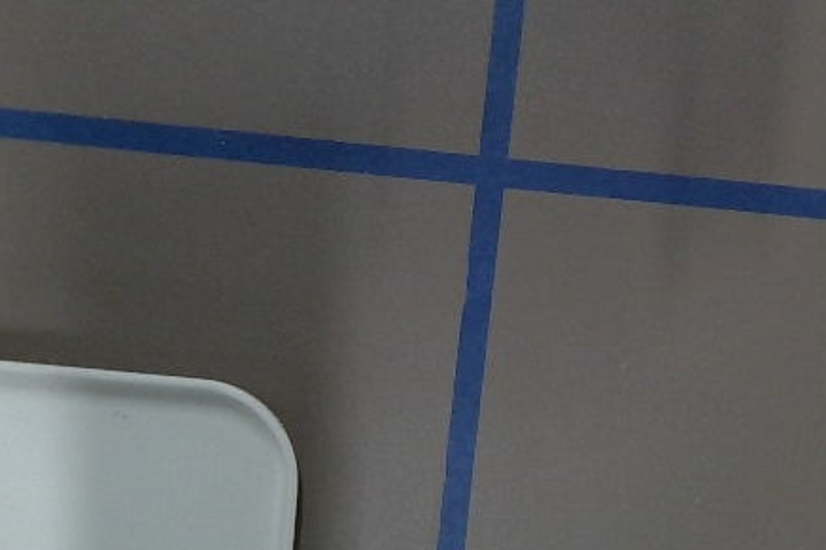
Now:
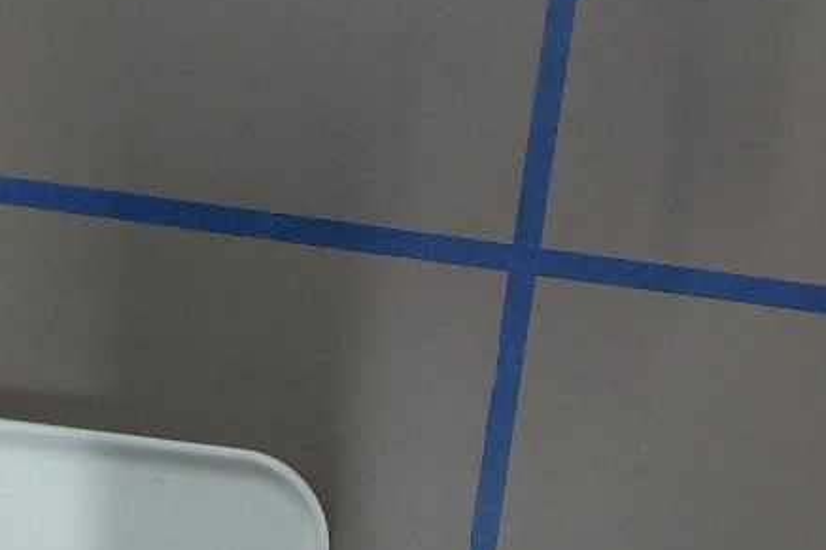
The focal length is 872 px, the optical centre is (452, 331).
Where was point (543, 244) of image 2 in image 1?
[511, 154]
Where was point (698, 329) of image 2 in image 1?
[677, 239]
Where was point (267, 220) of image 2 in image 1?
[220, 138]
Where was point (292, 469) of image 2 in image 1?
[255, 398]
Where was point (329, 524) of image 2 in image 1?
[298, 455]
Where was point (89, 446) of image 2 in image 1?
[47, 384]
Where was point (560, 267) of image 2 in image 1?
[529, 178]
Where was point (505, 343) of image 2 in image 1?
[475, 260]
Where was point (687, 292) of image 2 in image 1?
[664, 200]
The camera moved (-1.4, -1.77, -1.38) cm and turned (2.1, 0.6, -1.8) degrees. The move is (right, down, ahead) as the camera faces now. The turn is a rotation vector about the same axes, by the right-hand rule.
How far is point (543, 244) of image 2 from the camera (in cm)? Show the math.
Same point in image 1: (511, 154)
Lens distortion: small
With the camera's turn undone = (511, 154) rotated by (-2.1, -0.6, 1.8) degrees = (506, 189)
Parallax in y = 189 − 244 = -55 px
Pixels from centre = 189 − 331 = -142 px
Depth = (focal length × move down − pixels from centre × move ahead) / parallax = (872 × (-1.77) − (-142) × (-1.38)) / (-55) = (-1543.44 − 195.96) / (-55) = -1739.4 / (-55) = 31.6 cm
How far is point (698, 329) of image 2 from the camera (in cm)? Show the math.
Same point in image 1: (677, 239)
Lens distortion: small
With the camera's turn undone = (677, 239) rotated by (-2.1, -0.6, 1.8) degrees = (669, 278)
Parallax in y = 278 − 329 = -51 px
Pixels from centre = 278 − 331 = -53 px
Depth = (focal length × move down − pixels from centre × move ahead) / parallax = (872 × (-1.77) − (-53) × (-1.38)) / (-51) = (-1543.44 − 73.14) / (-51) = -1616.58 / (-51) = 31.7 cm
